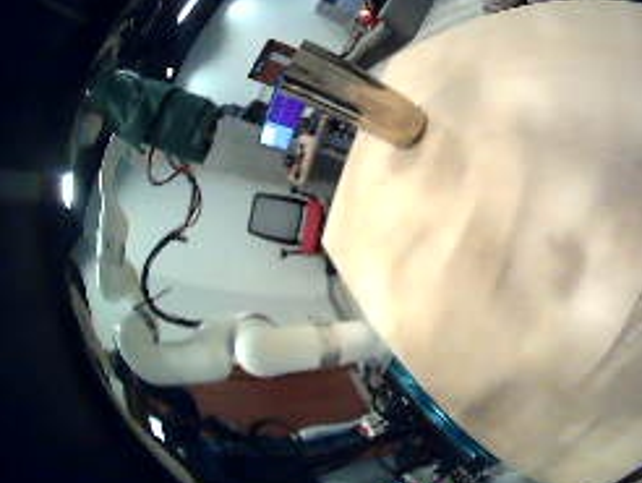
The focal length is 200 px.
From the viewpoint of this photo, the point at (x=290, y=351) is 36.7 centimeters away.
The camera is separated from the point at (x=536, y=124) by 10.9 centimeters.
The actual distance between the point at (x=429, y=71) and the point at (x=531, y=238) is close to 46.0 centimeters.
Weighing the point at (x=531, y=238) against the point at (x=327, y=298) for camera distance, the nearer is the point at (x=531, y=238).
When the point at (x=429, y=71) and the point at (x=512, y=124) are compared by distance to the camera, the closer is the point at (x=512, y=124).
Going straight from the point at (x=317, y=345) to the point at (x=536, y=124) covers 52.3 centimeters.
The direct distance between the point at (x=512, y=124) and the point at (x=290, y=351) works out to 52.5 centimeters.
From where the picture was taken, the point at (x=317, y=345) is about 38.8 centimeters away.
